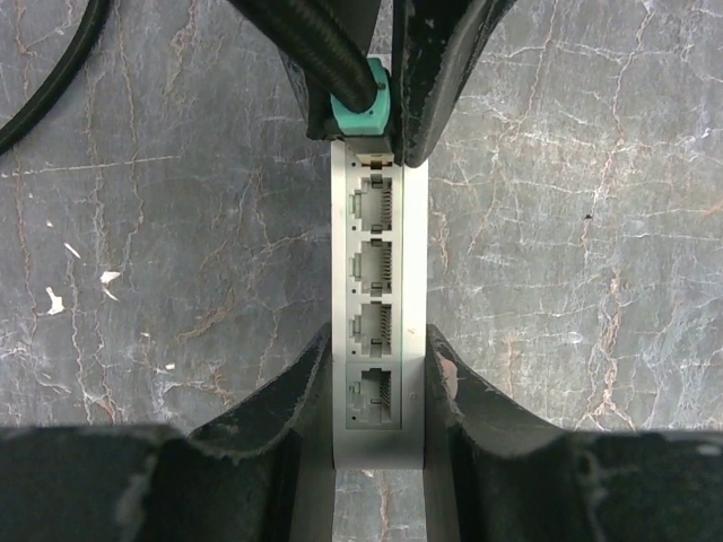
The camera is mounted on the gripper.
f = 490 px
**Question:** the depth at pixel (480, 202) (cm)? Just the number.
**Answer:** 17.9

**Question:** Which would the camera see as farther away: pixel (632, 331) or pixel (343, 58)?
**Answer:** pixel (632, 331)

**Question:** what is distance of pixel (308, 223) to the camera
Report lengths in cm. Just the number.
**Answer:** 18.6

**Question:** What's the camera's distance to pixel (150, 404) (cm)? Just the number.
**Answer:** 20.0

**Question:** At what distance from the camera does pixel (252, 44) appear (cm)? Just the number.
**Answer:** 18.0

